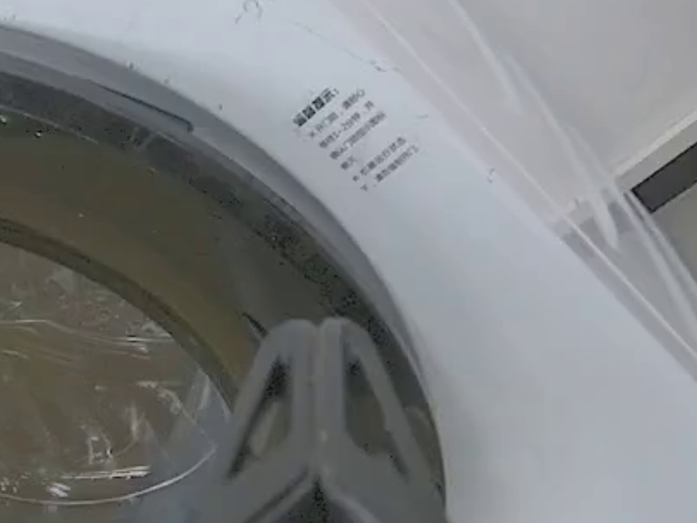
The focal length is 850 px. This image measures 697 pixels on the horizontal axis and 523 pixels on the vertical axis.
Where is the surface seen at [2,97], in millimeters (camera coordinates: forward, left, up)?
(303, 126, 60)

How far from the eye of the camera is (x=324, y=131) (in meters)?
0.347

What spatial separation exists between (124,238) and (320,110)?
0.095 m

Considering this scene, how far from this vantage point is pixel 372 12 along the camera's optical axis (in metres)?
0.348

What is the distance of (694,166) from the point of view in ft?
2.995

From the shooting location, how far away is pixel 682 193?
3.081ft

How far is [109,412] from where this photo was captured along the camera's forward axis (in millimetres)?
488

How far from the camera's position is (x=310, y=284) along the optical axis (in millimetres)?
339

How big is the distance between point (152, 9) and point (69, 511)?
34.8 cm

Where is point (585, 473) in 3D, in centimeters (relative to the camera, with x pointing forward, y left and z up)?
(45.6, -12.7, -11.4)

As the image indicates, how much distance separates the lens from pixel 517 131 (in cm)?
46.3

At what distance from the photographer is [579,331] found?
405mm

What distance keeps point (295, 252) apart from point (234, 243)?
24 mm

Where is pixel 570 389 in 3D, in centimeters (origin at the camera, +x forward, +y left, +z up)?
(42.3, -11.0, -6.4)

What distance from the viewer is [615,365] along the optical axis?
417 millimetres

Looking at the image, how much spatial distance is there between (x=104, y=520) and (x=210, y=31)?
347 mm

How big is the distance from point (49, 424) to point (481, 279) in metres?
0.275
